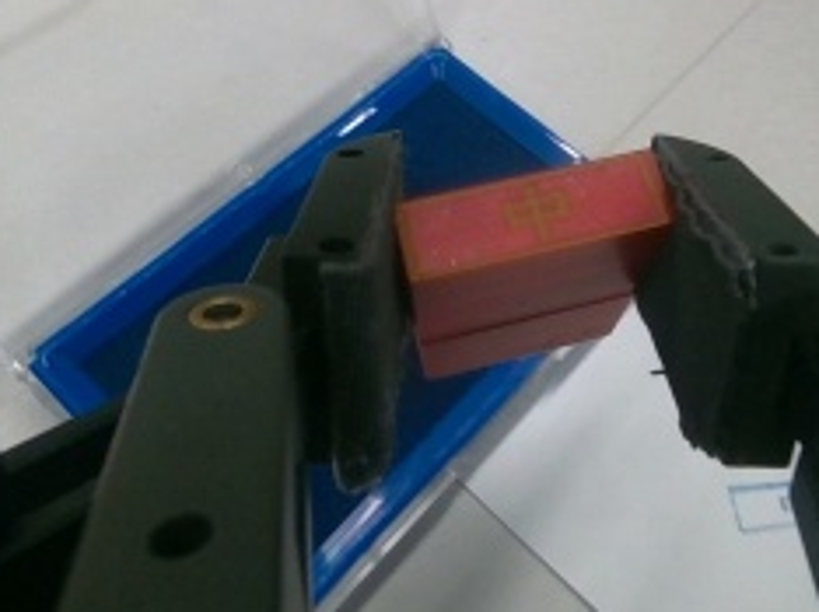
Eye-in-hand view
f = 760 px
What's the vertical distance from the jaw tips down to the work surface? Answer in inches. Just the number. 3.4
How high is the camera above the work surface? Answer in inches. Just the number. 7.1
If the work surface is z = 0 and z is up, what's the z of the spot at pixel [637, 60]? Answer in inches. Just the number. 0.0
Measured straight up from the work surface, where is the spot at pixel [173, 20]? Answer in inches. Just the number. 0.8
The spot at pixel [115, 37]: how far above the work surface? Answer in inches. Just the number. 1.0
